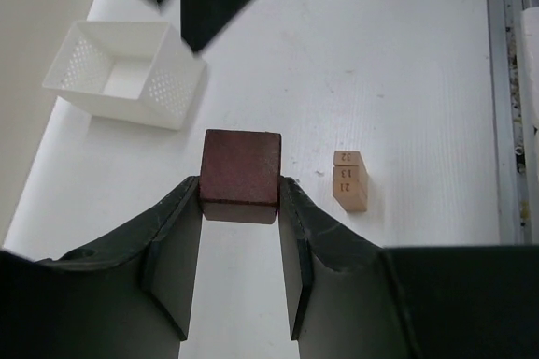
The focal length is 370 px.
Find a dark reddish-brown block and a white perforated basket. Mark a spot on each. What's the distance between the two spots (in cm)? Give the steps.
Dark reddish-brown block: at (241, 167), depth ~ 13.5 cm
White perforated basket: at (124, 70), depth ~ 63.1 cm
Gap in the image plane ~ 25.8 cm
Depth gap = 63.1 - 13.5 = 49.6 cm
Straight-line distance = sqrt(gap in the image plane**2 + depth gap**2) = sqrt(25.8**2 + 49.6**2) = 55.9 cm
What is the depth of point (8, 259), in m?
0.039
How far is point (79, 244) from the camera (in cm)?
53.4
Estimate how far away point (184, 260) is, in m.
0.111
